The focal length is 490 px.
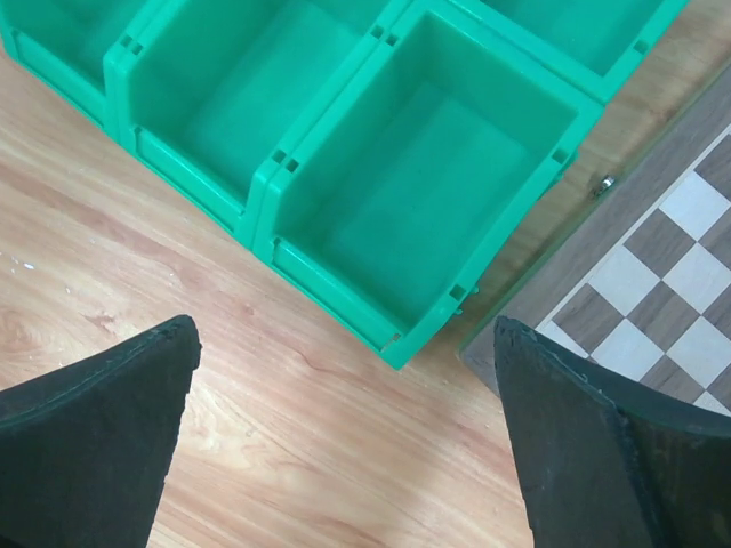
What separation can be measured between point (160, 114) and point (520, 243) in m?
0.258

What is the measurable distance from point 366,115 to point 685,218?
20.0 centimetres

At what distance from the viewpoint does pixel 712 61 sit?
328 millimetres

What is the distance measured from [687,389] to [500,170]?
0.173 m

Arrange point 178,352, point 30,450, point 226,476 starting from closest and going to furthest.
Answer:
point 30,450 < point 178,352 < point 226,476

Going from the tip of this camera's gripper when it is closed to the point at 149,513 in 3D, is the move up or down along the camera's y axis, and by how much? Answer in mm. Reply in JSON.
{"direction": "down", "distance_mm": 40}

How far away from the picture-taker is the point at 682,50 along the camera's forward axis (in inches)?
13.02

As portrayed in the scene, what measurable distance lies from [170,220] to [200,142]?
0.062m

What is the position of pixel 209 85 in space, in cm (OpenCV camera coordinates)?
(-11.3, -13.6, 35.0)

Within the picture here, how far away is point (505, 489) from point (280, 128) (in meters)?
0.289

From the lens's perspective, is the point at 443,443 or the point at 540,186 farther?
the point at 443,443

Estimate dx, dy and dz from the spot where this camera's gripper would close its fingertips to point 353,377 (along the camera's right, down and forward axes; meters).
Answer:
(-0.001, 0.053, 0.183)

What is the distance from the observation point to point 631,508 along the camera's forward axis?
7.1 cm

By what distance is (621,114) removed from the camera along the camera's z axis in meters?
0.330

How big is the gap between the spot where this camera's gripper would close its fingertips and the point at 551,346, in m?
0.061

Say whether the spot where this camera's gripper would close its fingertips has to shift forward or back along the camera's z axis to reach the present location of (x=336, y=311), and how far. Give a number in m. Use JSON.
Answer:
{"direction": "forward", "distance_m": 0.153}

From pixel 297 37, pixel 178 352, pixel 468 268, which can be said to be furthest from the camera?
pixel 297 37

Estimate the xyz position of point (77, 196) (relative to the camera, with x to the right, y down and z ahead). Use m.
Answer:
(-0.219, -0.059, 0.368)

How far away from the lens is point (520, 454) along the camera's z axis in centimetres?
12.2

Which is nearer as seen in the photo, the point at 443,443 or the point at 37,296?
the point at 443,443

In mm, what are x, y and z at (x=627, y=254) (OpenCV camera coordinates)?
(155, -12, 290)

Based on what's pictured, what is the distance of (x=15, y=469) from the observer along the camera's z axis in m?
0.072

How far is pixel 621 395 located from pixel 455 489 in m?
0.263

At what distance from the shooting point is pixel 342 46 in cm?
35.4

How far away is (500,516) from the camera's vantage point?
1.030ft

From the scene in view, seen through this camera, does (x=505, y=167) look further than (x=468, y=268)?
Yes

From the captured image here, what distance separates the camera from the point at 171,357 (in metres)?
0.129
